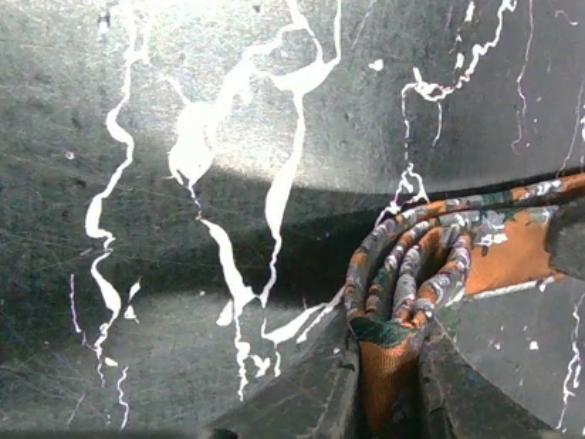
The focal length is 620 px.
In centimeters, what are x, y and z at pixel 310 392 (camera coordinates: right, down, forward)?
(0.3, 2.6, 9.1)

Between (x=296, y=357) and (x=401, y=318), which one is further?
(x=296, y=357)

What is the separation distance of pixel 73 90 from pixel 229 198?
0.045m

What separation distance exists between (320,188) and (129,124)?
0.056 m

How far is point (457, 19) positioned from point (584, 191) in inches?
3.75

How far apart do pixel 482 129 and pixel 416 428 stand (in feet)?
0.406

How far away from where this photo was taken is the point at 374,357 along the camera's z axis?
11.4 cm

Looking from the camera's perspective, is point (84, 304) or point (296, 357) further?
point (296, 357)

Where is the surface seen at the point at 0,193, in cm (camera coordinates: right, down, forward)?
(-6.1, -0.5, 14.3)

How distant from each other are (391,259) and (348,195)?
33 mm

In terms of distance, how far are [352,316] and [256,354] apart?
2.45 inches

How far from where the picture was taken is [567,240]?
0.159 metres

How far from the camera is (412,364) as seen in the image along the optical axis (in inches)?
4.50

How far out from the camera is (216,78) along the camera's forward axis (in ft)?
0.517

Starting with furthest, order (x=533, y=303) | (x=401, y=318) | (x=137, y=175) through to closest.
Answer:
(x=533, y=303)
(x=137, y=175)
(x=401, y=318)

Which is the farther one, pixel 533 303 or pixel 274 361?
pixel 533 303

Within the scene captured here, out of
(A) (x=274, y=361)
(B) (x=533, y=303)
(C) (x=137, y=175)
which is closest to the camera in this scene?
(C) (x=137, y=175)

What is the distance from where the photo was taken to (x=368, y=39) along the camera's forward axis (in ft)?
0.570

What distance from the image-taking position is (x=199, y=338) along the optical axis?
176 millimetres

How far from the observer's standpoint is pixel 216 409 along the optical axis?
186mm

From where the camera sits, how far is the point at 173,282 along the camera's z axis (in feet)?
0.549

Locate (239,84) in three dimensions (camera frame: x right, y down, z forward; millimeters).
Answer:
(-13, -34, 161)

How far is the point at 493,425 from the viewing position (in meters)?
0.074
